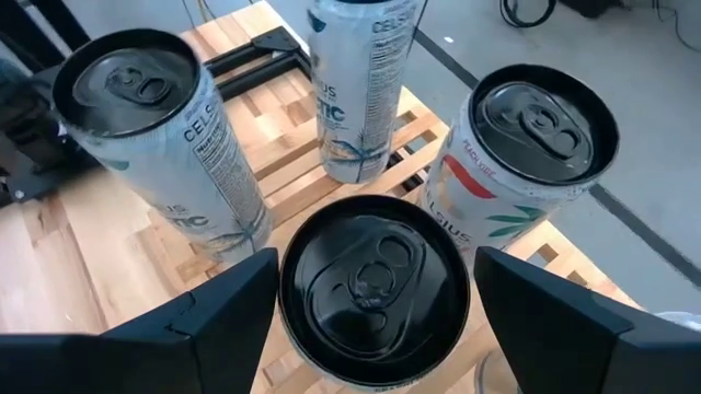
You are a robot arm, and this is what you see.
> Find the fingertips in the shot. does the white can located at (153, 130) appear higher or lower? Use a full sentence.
The white can located at (153, 130) is higher in the shot.
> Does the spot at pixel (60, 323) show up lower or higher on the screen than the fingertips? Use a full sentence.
The spot at pixel (60, 323) is lower in the picture.
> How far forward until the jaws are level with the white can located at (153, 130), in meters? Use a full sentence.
Only counting the approach direction, the white can located at (153, 130) is forward of the fingertip plane by 0.031 meters.
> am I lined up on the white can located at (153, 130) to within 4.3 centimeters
No
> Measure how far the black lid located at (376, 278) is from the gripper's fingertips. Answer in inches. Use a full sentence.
The black lid located at (376, 278) sits 0.3 inches from the gripper's fingertips.
